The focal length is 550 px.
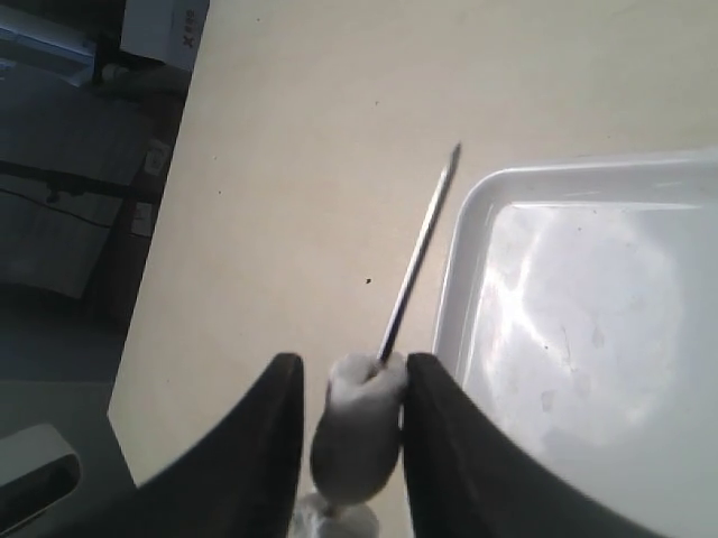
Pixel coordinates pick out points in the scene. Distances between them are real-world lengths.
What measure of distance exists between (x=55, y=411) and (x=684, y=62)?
1.490 metres

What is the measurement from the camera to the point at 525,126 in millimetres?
273

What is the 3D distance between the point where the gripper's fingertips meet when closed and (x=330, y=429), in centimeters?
1.1

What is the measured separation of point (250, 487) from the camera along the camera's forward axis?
69mm

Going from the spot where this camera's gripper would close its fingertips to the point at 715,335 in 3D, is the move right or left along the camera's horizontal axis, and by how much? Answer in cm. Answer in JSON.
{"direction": "right", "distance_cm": 11.9}

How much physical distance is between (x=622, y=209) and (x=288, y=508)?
0.586 feet

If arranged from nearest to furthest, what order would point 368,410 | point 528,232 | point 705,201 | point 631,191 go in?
point 368,410, point 705,201, point 631,191, point 528,232

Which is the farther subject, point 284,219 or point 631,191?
point 284,219

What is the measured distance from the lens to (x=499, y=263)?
26.6cm

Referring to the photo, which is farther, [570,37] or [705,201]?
[570,37]

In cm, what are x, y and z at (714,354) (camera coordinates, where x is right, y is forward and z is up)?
(11.8, 18.4, -3.6)

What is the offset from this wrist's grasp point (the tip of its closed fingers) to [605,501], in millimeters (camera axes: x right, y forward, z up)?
(91, 84, -62)

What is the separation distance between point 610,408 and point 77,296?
1849 millimetres

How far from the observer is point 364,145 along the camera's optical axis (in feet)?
1.283

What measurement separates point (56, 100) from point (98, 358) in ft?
2.573

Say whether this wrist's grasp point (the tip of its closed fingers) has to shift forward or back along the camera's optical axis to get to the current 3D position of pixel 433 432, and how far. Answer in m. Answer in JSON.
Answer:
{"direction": "back", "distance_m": 0.032}

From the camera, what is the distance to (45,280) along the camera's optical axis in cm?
171.5

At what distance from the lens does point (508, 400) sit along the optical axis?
0.247 meters

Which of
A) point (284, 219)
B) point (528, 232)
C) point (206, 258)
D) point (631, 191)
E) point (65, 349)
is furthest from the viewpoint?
point (65, 349)

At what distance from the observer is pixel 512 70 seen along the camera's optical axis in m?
0.289

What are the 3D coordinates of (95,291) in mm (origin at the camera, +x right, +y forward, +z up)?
(-823, 1753, -146)

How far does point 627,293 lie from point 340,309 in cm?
20.1

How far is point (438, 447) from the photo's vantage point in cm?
8.5

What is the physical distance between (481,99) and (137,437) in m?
0.602

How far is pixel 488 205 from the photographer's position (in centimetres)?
27.6

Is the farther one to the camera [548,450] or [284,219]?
[284,219]

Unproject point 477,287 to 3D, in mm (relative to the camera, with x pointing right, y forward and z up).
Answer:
(60, 275, -21)
